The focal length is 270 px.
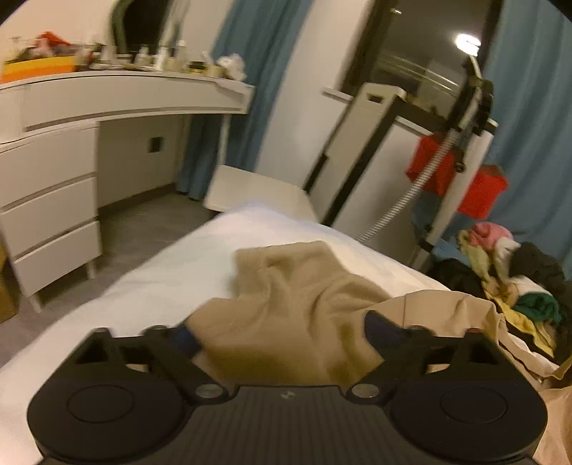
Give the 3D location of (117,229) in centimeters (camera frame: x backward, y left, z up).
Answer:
(-127.7, 98.5, 9.7)

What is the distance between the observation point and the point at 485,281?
0.923 metres

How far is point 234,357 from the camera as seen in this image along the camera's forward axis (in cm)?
12.0

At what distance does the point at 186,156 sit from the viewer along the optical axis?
5.672ft

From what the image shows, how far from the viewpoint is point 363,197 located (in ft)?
5.104

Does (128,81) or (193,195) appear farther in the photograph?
(193,195)

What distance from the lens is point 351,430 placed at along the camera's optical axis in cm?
4.7

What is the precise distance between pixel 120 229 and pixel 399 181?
1.636m

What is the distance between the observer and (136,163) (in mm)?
1380

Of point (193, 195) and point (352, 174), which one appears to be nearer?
point (352, 174)

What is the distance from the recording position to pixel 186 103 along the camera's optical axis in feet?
3.347

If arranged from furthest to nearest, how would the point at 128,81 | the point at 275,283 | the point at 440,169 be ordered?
1. the point at 440,169
2. the point at 128,81
3. the point at 275,283

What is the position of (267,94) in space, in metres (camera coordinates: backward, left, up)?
(-1.517, 0.155, 0.986)

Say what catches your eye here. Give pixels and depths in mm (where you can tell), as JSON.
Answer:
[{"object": "white dresser", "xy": [53, 200]}, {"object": "tan T-shirt", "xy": [296, 304]}, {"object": "white bed sheet", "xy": [171, 271]}, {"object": "garment steamer stand", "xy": [464, 118], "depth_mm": 665}]

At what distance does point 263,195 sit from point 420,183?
587 millimetres

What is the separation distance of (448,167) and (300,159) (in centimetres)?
108.5

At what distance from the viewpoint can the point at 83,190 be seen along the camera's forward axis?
0.705 meters

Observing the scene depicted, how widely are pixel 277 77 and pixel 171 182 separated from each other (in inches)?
41.63
